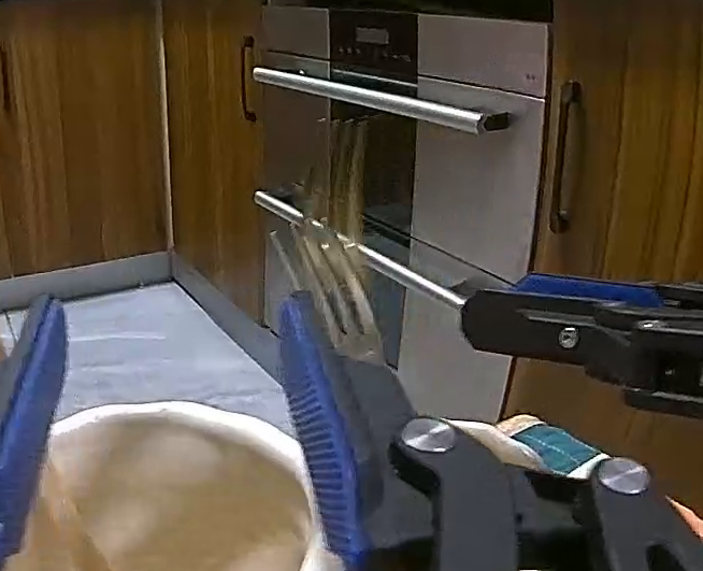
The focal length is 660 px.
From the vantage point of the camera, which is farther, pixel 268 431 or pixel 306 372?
pixel 268 431

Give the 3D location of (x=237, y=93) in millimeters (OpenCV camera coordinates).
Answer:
(-206, -353, 1168)

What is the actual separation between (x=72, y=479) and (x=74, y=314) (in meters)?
1.44

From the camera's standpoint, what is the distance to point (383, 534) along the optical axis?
8.0cm

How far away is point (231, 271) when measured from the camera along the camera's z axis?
1.36 meters

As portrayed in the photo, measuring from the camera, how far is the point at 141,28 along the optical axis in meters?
1.37

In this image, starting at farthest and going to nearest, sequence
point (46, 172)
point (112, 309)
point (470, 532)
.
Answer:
point (112, 309) > point (46, 172) > point (470, 532)

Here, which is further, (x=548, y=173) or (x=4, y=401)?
(x=548, y=173)

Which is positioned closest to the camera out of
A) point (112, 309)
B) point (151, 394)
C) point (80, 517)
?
point (80, 517)

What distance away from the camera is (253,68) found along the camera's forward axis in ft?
3.60

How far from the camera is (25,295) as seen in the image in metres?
1.44

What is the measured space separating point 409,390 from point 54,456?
0.82 meters

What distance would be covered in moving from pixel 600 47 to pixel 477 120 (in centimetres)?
15.3

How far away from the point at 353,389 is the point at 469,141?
676 millimetres

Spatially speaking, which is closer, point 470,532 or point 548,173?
point 470,532

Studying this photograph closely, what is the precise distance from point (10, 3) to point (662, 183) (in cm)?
127.6

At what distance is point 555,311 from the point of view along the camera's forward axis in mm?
184

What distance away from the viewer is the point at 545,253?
69.7cm

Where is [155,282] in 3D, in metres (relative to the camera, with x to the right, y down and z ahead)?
(-0.495, -0.003, 1.635)

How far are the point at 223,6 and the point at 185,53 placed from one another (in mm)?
208

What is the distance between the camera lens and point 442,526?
0.252ft

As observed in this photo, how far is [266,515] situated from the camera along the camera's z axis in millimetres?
159

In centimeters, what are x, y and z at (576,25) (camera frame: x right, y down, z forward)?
(23.1, -23.4, 58.5)
